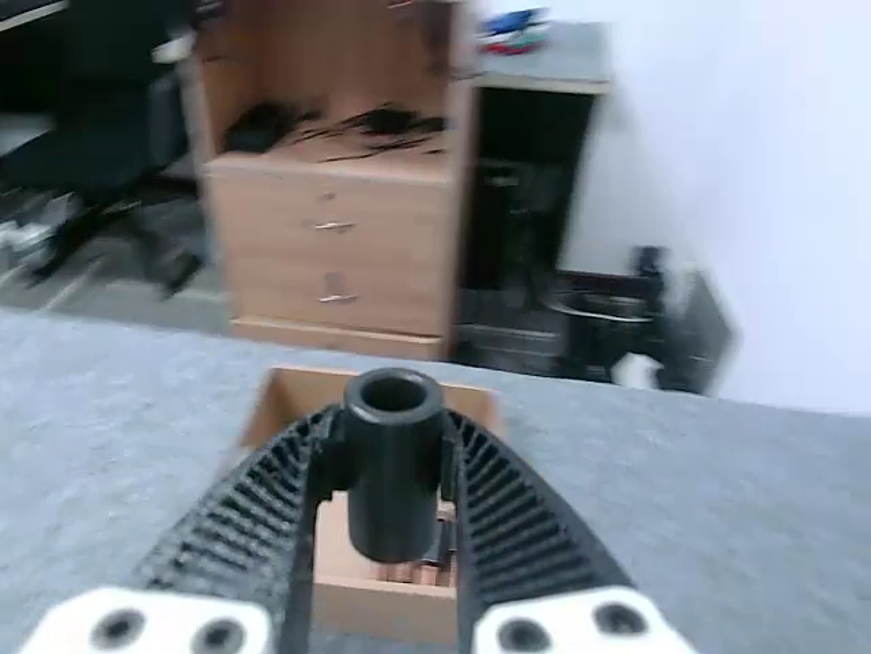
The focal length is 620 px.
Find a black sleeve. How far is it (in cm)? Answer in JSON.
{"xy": [392, 484], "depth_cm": 12.3}
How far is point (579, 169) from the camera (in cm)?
145.2
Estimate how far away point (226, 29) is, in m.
1.138
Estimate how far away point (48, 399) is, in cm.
59.6
